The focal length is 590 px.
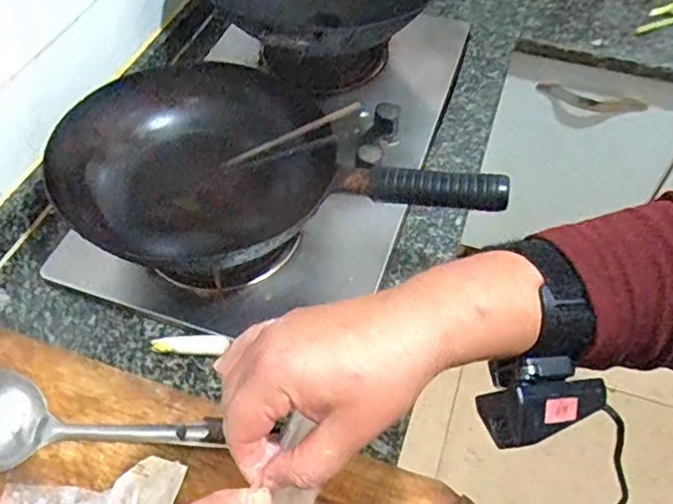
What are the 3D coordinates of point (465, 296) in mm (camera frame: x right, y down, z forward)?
(60, 21, 277)

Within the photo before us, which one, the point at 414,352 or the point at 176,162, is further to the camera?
the point at 176,162

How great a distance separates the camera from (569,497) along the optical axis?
1.22 metres

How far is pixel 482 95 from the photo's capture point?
90.5 cm

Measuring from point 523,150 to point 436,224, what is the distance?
23.67 inches

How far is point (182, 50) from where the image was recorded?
88.3 cm

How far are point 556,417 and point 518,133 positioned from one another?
1.00 metres

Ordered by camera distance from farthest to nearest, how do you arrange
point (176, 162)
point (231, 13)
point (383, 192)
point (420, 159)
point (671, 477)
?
point (671, 477) > point (231, 13) > point (420, 159) > point (176, 162) > point (383, 192)

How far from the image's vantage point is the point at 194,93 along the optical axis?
27.50 inches

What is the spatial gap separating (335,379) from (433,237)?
0.51 meters

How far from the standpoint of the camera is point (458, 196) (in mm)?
562

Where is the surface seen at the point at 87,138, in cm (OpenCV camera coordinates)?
(-25.8, -11.8, 61.4)

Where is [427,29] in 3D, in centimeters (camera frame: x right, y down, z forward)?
(15.1, -36.8, 97.7)

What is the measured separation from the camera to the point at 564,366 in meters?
0.30

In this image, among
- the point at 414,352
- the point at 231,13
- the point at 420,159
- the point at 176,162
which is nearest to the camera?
the point at 414,352

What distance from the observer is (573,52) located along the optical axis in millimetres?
971

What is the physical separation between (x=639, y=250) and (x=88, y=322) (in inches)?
22.81

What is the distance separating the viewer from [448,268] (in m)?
0.29

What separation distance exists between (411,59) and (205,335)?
0.57 meters

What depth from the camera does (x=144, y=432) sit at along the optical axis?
558 millimetres

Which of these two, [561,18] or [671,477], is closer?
[561,18]

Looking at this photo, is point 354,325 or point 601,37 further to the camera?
point 601,37

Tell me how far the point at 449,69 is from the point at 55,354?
2.348 feet
